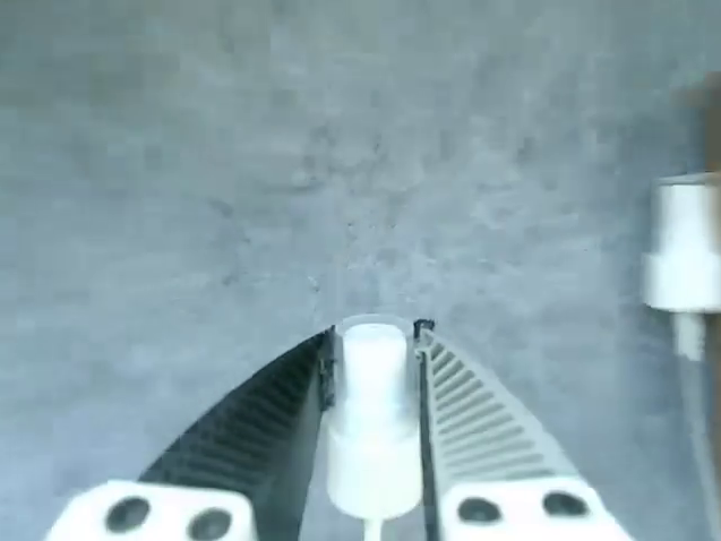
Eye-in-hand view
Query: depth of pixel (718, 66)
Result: Estimated at 15.2 centimeters.
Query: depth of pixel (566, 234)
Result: Estimated at 17.2 centimeters.
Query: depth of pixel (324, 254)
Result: Estimated at 18.7 centimeters.
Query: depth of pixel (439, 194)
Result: Estimated at 17.5 centimeters.
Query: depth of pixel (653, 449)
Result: Estimated at 18.3 centimeters.
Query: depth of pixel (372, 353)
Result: Estimated at 11.4 centimeters.
